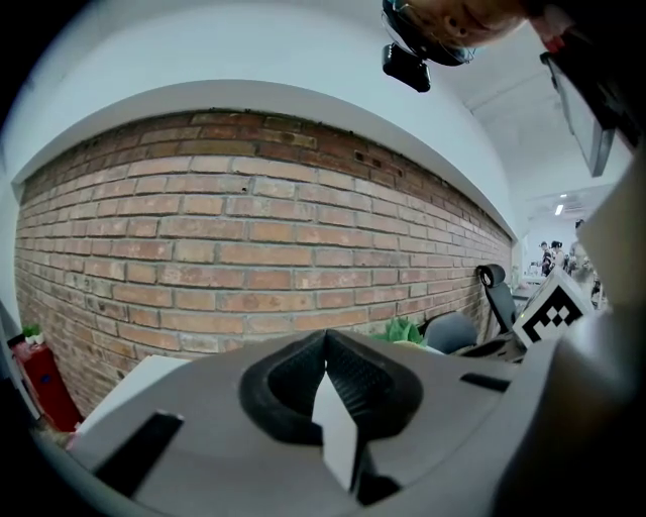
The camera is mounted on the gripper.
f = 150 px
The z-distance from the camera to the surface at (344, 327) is 0.418 m.
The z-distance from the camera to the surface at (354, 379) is 0.074 m.
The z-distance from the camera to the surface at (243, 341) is 0.326 m.
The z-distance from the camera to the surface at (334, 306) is 0.410 m.
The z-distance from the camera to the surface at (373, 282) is 0.456 m.
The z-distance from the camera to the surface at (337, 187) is 0.422 m.
